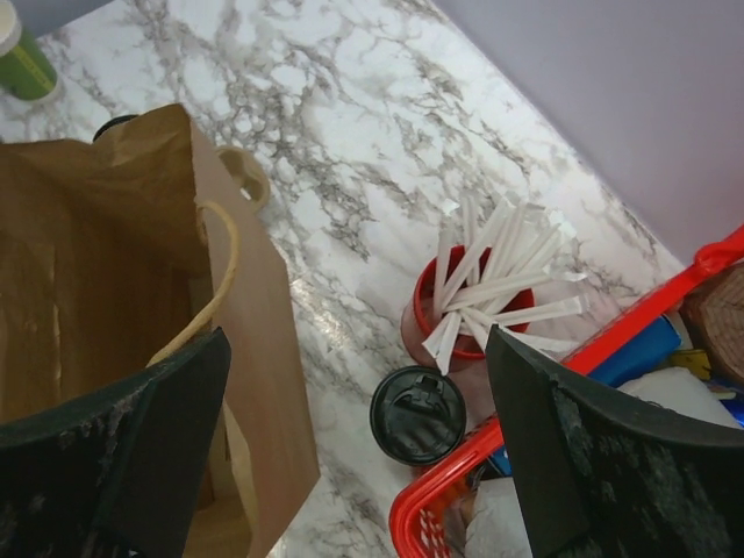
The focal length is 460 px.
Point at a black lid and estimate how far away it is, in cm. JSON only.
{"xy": [416, 409], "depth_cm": 41.8}
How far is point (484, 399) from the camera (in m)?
0.535
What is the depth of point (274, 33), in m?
0.665
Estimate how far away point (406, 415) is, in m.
0.415
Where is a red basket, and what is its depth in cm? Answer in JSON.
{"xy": [416, 529], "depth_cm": 28.5}
